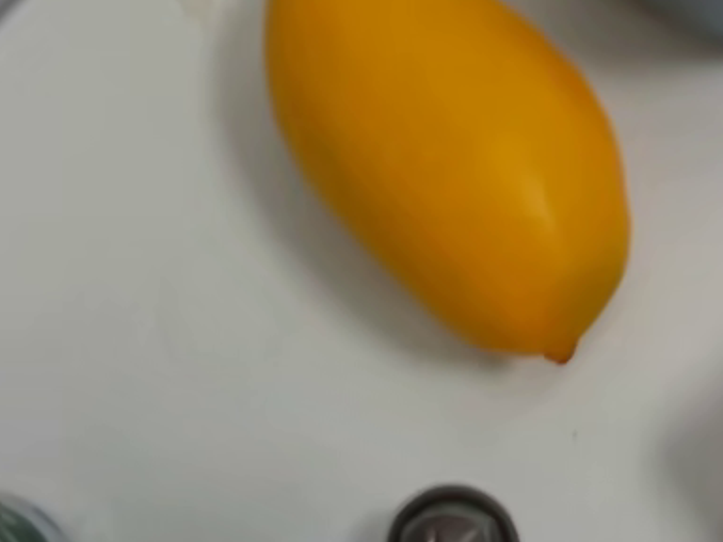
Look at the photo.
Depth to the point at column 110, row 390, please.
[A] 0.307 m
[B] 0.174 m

[A] 0.307 m

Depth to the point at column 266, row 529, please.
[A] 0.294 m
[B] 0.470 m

[A] 0.294 m

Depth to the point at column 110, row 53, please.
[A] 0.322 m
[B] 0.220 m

[A] 0.322 m

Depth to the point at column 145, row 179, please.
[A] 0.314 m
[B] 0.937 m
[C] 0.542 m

[A] 0.314 m

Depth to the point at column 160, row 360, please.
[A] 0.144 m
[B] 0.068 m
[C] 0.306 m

[C] 0.306 m

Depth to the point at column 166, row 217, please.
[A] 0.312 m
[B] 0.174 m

[A] 0.312 m

